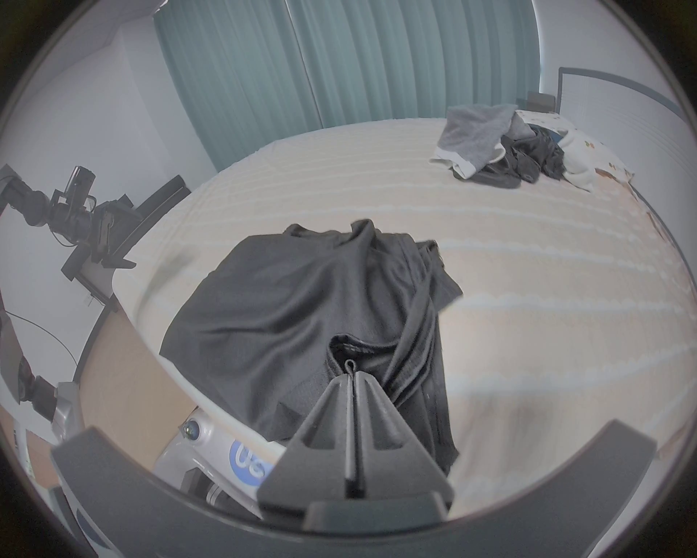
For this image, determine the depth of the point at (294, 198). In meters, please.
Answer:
From the lens, the point at (294, 198) is about 0.366 m away.
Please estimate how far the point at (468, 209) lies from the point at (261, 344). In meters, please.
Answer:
The point at (468, 209) and the point at (261, 344) are 0.309 m apart.
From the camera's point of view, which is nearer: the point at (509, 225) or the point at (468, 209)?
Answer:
Of the point at (509, 225) and the point at (468, 209), the camera is closer to the point at (509, 225).
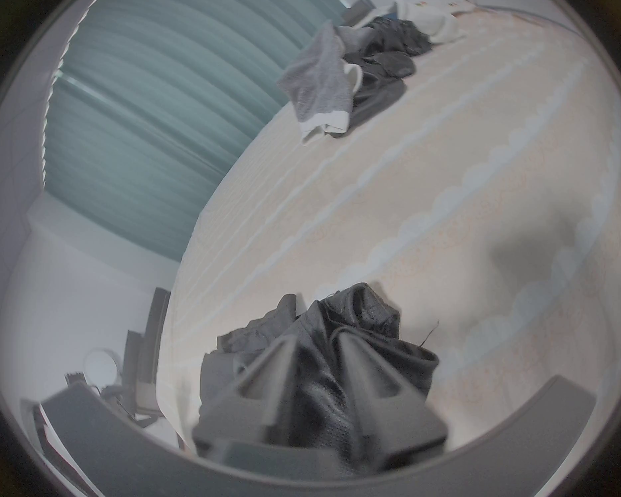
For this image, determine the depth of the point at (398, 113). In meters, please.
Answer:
From the lens, the point at (398, 113) is about 0.156 m away.
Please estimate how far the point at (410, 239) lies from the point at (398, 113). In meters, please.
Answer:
The point at (410, 239) and the point at (398, 113) are 0.166 m apart.
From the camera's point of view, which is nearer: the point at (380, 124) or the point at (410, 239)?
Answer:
Of the point at (380, 124) and the point at (410, 239), the camera is closer to the point at (410, 239).
